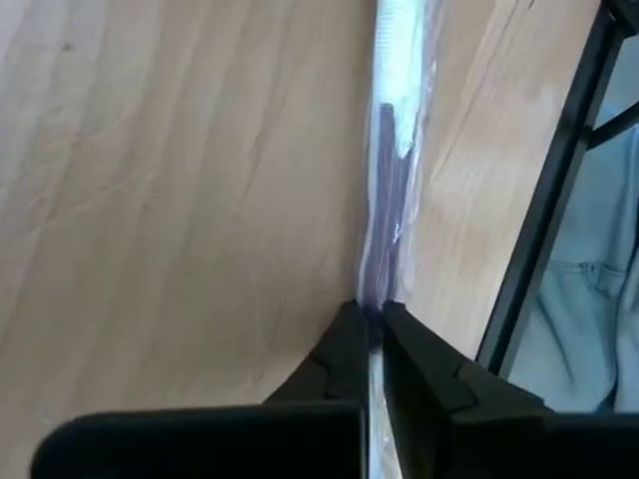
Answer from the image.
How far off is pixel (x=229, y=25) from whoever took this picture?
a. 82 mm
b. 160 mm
a
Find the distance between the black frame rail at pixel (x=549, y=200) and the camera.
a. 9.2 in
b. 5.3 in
b
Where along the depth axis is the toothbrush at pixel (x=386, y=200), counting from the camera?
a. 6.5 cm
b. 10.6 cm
b
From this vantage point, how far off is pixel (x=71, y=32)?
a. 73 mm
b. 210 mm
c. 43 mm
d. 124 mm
a
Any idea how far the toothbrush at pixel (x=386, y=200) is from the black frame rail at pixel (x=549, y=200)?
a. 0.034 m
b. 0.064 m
b
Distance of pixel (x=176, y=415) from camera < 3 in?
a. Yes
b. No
a
